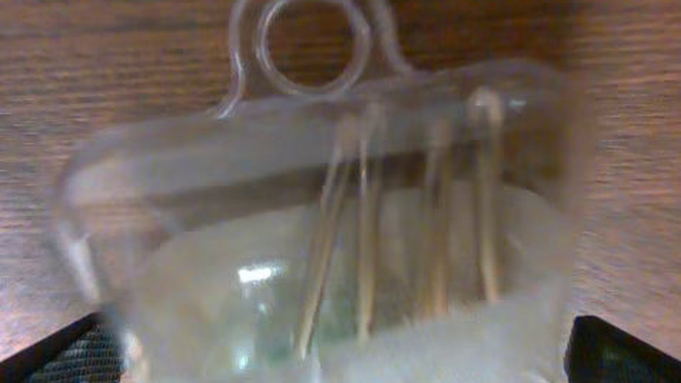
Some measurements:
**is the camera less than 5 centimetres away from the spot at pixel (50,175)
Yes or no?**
No

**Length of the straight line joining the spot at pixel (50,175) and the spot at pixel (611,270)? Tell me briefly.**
About 12 centimetres, straight-line.

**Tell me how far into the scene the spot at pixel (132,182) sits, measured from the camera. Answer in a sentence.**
The spot at pixel (132,182) sits about 9 centimetres away.

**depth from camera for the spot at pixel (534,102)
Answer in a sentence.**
It's 9 centimetres away.

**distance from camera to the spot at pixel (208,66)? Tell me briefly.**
Roughly 8 centimetres from the viewpoint.

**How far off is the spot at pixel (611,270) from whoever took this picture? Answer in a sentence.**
It's about 10 centimetres away.

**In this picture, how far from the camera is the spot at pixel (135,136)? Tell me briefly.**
Somewhere near 9 centimetres.

